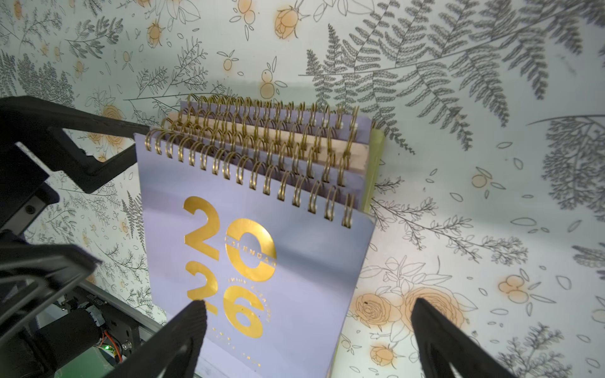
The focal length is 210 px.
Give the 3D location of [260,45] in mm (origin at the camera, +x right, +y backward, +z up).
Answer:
(-34, -162, 103)

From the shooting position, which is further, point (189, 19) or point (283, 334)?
point (189, 19)

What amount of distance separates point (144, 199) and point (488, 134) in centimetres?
22.7

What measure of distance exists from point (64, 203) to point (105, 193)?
0.119 metres

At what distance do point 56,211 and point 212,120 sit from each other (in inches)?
16.23

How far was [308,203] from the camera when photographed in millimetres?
103

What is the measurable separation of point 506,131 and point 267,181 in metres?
0.135

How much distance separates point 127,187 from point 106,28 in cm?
16.1

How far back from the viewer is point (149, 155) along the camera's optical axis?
140mm

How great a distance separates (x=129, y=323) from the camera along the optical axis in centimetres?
32.1

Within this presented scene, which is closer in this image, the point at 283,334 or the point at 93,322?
the point at 283,334

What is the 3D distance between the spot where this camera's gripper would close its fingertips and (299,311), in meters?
0.027

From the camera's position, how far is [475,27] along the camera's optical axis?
0.376ft

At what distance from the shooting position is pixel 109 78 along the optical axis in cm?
23.5

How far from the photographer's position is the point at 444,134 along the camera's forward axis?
0.130m

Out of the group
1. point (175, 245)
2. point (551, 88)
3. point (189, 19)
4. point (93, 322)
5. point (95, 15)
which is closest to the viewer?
point (551, 88)

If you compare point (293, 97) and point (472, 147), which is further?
point (293, 97)

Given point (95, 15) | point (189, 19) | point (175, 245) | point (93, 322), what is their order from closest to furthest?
point (175, 245), point (189, 19), point (95, 15), point (93, 322)

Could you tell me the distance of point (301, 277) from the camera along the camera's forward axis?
0.370 ft

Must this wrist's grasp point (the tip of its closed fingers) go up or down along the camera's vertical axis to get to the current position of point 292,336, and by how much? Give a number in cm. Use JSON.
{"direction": "down", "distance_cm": 3.1}

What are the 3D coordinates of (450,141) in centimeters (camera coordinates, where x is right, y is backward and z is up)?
(8.9, -12.9, 2.8)

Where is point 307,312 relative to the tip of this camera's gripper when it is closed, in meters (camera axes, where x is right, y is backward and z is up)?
(0.001, -0.021, -0.012)

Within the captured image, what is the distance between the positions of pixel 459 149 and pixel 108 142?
1.180 feet

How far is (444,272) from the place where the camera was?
14.5cm

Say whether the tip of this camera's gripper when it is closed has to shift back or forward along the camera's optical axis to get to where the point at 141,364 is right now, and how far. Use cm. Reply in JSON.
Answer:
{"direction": "back", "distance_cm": 3.2}

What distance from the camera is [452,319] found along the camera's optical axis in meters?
0.149

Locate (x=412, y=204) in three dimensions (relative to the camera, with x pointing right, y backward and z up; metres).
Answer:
(0.073, -0.144, -0.009)
